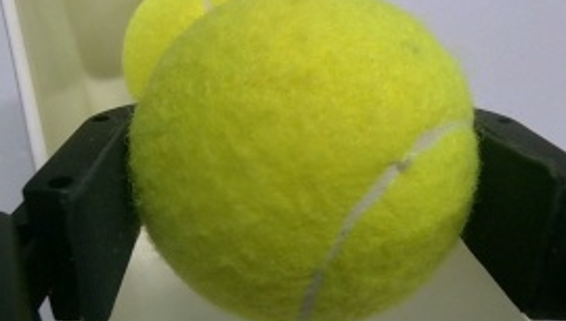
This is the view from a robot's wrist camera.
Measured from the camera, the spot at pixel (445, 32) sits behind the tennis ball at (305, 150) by 19.2 cm.
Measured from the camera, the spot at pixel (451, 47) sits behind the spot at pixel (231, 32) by 18.3 cm.
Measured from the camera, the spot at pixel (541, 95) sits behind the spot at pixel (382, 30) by 18.0 cm.
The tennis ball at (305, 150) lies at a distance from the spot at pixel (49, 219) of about 4.0 cm.
